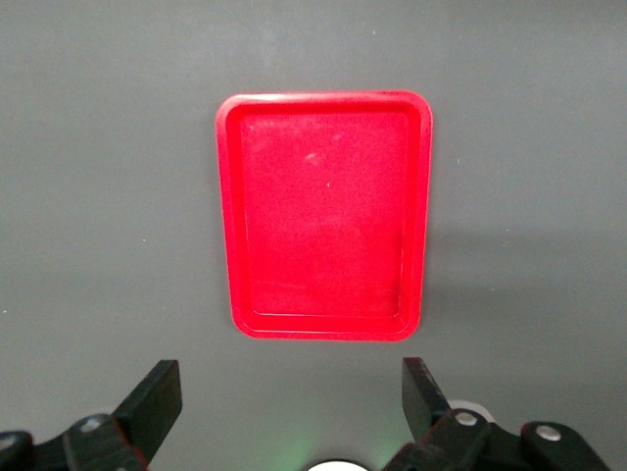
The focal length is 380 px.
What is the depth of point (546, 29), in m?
0.440
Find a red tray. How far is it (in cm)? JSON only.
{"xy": [323, 216], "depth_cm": 52.2}
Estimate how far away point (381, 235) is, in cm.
52.3
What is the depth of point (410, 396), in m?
0.137
